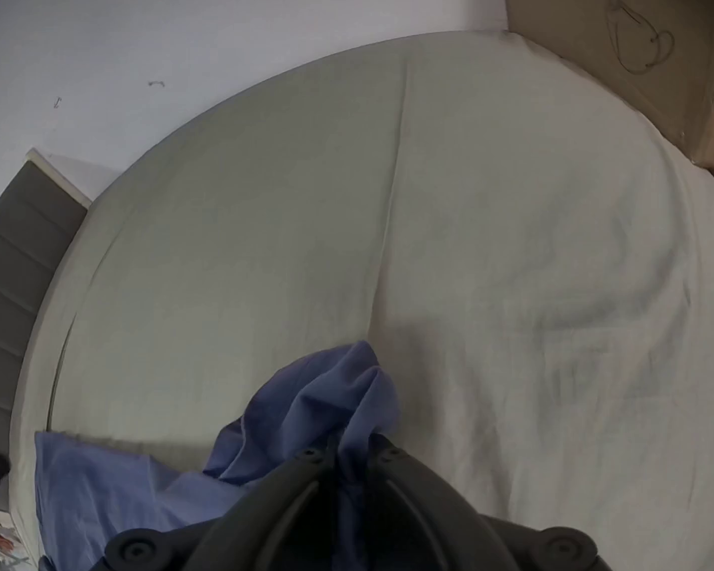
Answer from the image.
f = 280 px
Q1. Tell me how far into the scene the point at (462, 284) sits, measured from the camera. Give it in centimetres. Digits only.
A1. 15.6

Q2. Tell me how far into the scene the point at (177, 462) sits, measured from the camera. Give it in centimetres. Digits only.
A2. 14.3

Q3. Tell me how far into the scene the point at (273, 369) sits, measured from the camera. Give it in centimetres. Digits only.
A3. 16.0

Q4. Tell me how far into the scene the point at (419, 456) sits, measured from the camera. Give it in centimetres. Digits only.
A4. 11.5

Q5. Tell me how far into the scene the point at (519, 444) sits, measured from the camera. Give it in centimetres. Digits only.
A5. 10.6

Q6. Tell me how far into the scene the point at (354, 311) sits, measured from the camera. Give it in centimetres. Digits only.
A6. 16.6

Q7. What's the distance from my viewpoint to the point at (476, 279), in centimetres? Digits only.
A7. 15.6

